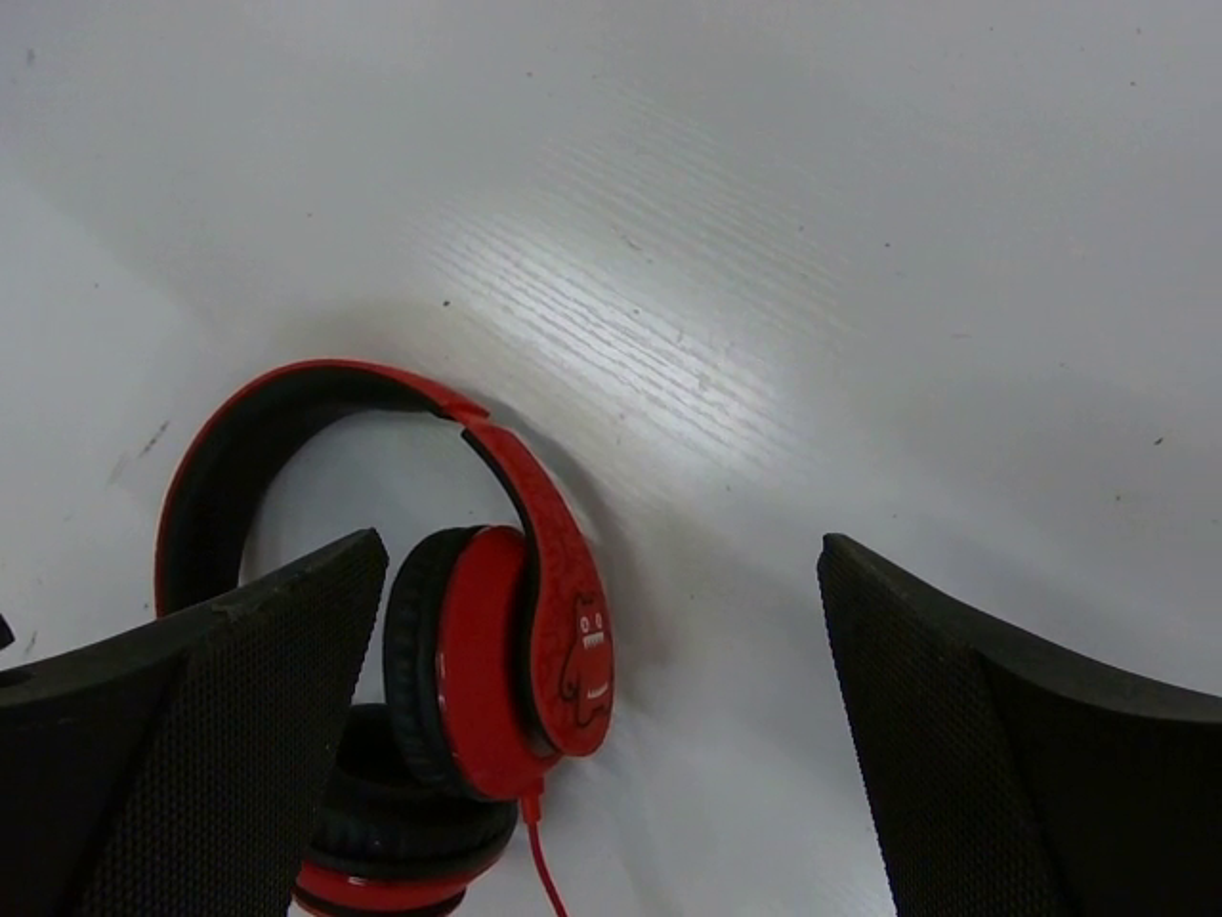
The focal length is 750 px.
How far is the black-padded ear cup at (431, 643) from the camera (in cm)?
22.3
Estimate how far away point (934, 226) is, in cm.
25.0
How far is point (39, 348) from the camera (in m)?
0.363
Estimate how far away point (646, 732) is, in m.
0.283
